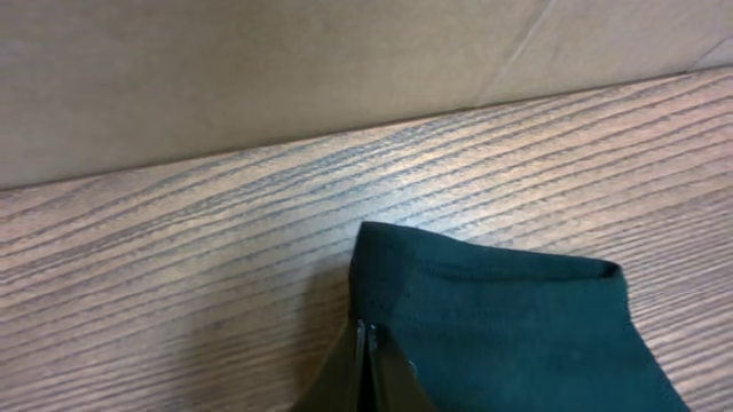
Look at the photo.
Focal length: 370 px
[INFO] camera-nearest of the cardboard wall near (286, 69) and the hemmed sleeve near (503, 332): the cardboard wall
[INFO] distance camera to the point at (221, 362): 157 millimeters
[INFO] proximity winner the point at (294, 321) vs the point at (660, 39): the point at (294, 321)
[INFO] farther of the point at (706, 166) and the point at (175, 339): the point at (706, 166)
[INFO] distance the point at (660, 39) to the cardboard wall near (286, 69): 191 millimeters
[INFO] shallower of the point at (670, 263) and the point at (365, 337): the point at (365, 337)
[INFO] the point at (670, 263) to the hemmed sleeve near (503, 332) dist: 99 millimeters
